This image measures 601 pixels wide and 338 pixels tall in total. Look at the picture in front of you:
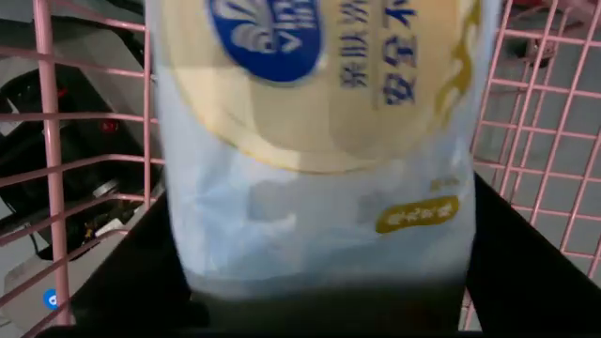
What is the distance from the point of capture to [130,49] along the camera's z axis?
58.3 cm

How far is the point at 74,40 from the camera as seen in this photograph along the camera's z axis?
567mm

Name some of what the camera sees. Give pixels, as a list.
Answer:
- pack (319, 141)

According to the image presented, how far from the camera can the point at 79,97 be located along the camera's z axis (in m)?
0.59
